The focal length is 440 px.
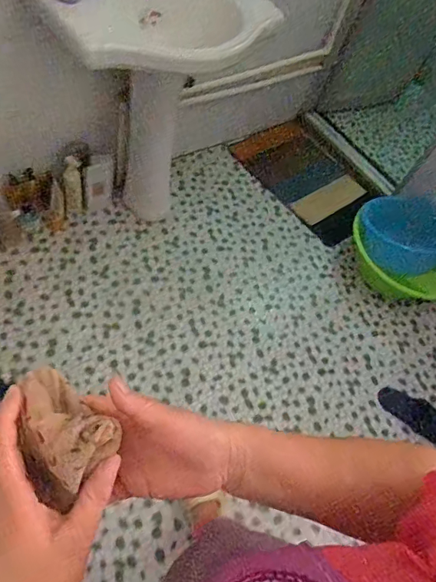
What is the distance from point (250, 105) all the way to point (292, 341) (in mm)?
974

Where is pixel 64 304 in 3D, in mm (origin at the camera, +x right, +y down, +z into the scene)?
(-486, 43, 1406)

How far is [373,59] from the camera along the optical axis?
187.2cm

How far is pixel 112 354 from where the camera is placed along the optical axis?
1360 millimetres

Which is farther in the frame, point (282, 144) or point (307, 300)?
point (282, 144)

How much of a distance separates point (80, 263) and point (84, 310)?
0.582 ft

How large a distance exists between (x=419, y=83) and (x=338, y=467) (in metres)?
1.94

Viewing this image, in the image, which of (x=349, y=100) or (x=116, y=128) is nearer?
(x=116, y=128)

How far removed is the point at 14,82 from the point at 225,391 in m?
1.11

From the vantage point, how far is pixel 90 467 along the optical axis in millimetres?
298

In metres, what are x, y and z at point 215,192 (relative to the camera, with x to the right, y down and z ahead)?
(-0.011, -0.399, 1.793)

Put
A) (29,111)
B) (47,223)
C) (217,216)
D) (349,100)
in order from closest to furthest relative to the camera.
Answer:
(29,111) → (47,223) → (217,216) → (349,100)

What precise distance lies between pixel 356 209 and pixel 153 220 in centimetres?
81.9

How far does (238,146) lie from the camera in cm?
186.1

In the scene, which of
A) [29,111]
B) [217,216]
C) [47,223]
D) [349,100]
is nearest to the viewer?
[29,111]

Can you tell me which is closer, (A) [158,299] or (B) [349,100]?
(A) [158,299]

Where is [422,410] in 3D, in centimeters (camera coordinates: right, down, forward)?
(68.6, 40.0, 148.6)

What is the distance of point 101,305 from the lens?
143.3cm

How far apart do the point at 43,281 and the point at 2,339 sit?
22.9 centimetres

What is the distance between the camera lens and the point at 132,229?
1592mm

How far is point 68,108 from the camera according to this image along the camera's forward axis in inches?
55.26

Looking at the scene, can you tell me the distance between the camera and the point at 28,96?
1332mm

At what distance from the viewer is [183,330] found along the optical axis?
145.3 centimetres
